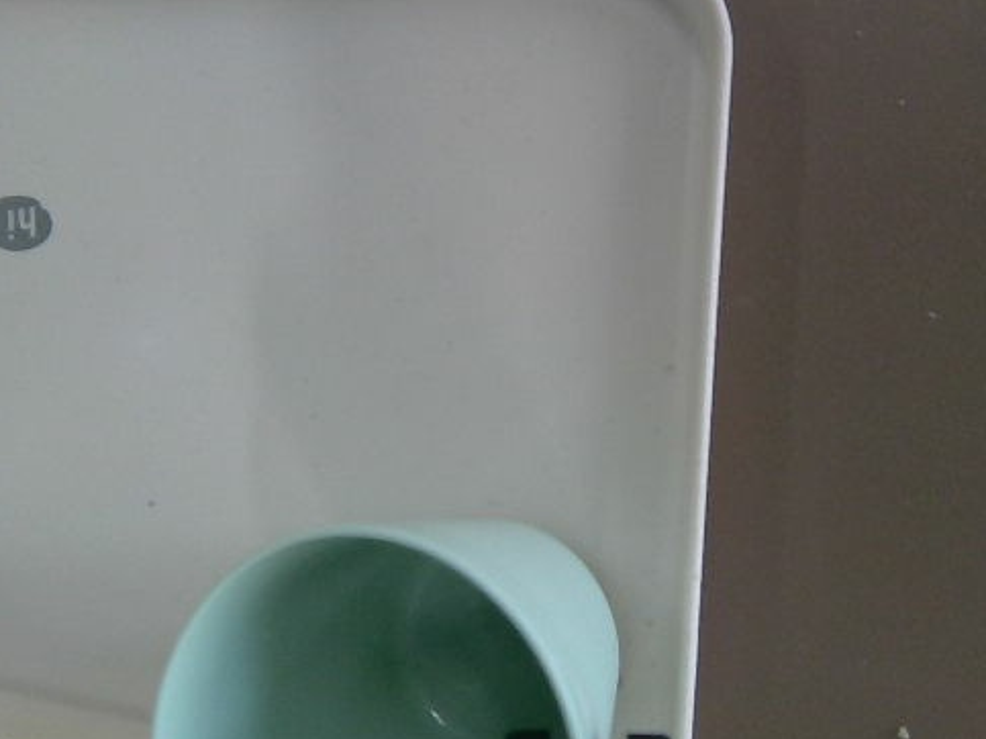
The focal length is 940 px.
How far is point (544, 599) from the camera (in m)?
0.20
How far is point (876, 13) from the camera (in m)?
0.22
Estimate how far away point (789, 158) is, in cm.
22.2
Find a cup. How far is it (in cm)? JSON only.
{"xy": [444, 642], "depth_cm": 22.4}
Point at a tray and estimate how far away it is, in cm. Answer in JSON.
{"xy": [262, 235], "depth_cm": 25.6}
